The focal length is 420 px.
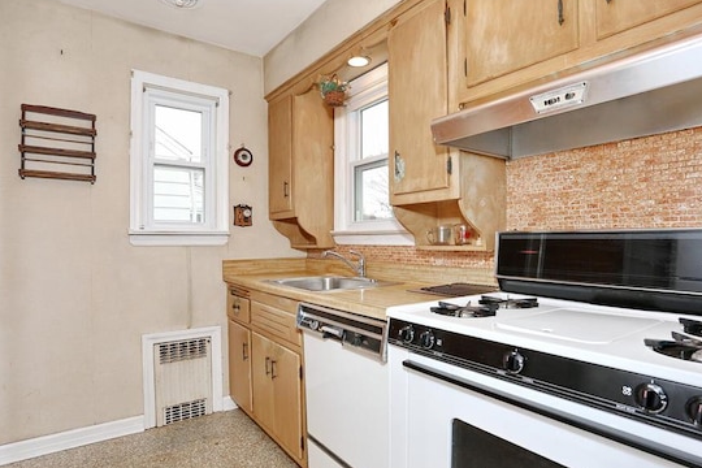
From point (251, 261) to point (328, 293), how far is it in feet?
4.61

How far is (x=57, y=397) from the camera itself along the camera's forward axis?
8.48ft

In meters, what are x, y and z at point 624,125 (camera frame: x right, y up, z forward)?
(0.98, 0.39, 1.47)

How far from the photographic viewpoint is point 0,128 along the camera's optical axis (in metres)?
2.47

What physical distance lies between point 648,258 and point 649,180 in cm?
30

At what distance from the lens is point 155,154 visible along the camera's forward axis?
2.98m

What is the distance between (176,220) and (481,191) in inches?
84.9

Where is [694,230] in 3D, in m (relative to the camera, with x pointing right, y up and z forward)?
(1.05, 0.01, 1.24)

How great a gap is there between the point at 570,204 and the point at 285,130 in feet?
6.82

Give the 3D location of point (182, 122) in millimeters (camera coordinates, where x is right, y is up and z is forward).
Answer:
(-1200, 794, 3113)

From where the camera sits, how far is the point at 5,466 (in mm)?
2414

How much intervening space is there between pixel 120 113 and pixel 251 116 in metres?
0.89

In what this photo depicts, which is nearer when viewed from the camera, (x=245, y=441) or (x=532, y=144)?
(x=532, y=144)

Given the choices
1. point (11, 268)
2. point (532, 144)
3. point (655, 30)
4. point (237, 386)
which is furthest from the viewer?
point (237, 386)

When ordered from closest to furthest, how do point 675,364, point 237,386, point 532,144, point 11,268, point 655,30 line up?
point 675,364
point 655,30
point 532,144
point 11,268
point 237,386

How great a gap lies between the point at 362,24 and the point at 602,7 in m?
1.30

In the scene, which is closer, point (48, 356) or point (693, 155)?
point (693, 155)

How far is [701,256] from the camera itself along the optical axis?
1.22m

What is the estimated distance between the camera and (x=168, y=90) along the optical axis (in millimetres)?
2992

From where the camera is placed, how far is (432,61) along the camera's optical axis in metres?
1.90

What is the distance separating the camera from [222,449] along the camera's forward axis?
249 cm

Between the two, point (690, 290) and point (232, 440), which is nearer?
point (690, 290)

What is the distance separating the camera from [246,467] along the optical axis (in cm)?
228
